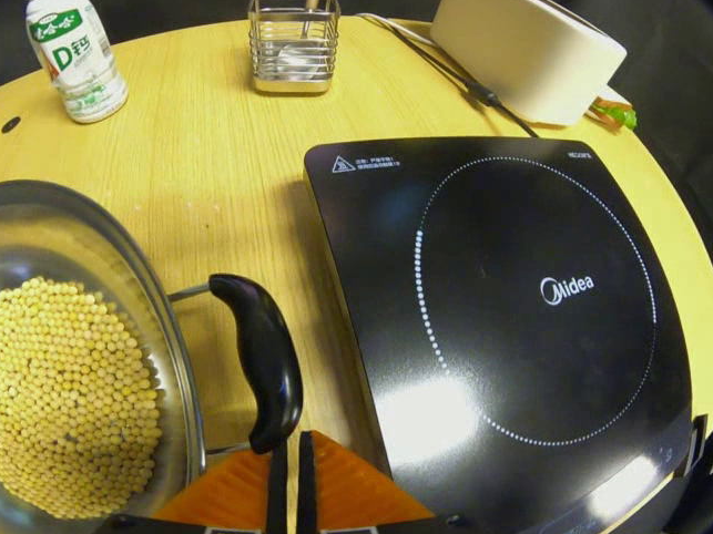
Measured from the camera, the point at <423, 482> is 0.120 metres away.
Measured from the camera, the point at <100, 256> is 0.156 metres away.
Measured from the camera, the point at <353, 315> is 0.148 metres away.
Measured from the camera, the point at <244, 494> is 0.079 metres away.
